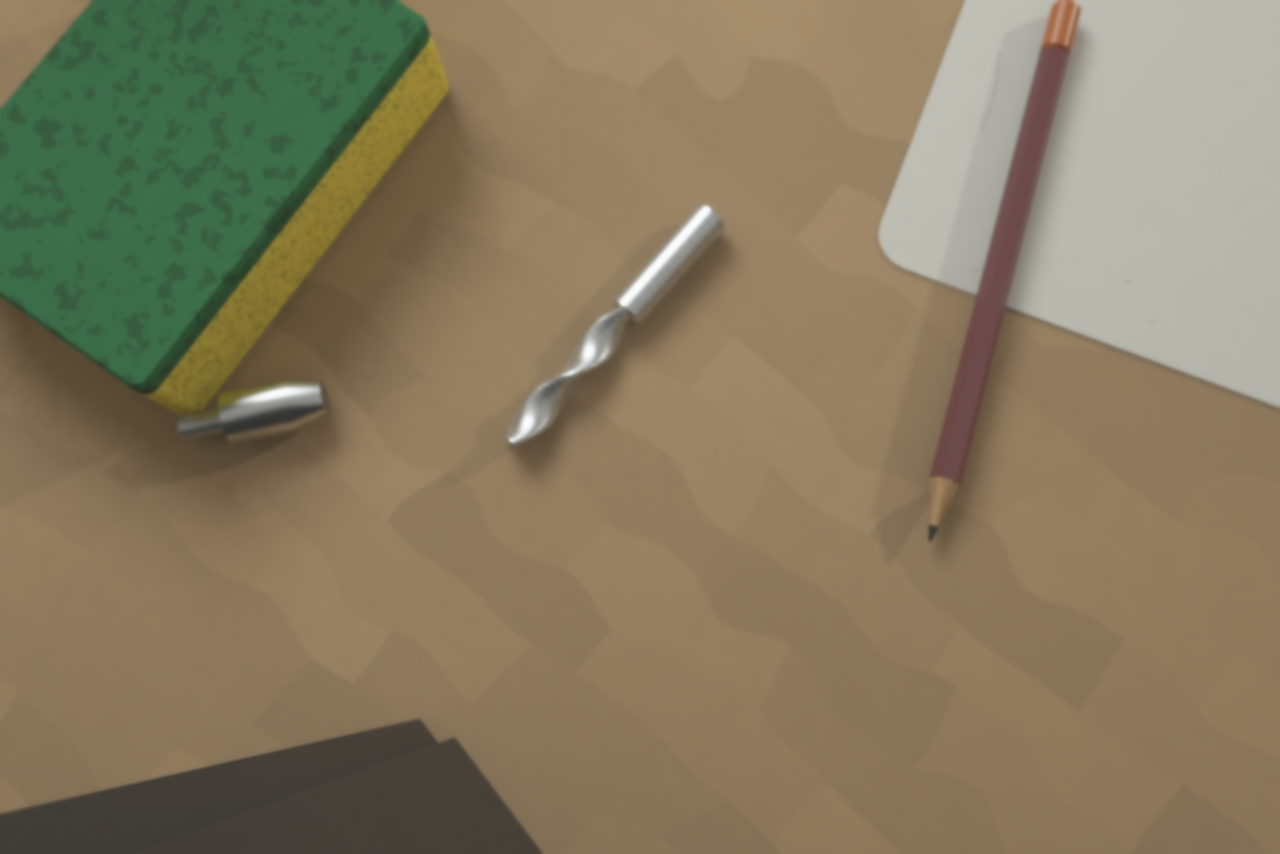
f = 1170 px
**Question:** Compute the depth of the point at (5, 96) in camera coordinates. Give it in inches.
**Answer:** 11.1

**Question:** I'd like to know the distance between the point at (391, 53) and the pencil at (1001, 260). Give it in inches.
**Answer:** 5.6

**Question:** What's the depth to the point at (658, 227)? Give it in inches.
**Answer:** 10.8

**Question:** How far away does the pencil at (1001, 260) sit from the point where this was shot? Give it in inches.
**Answer:** 10.4

**Question:** please estimate depth for the point at (64, 446)
Give it in inches.
**Answer:** 10.4

**Question:** Let me know the depth of the point at (1202, 359). Give it in inches.
**Answer:** 10.4

**Question:** Camera distance of the point at (123, 251)? Give it in inches.
**Answer:** 9.5

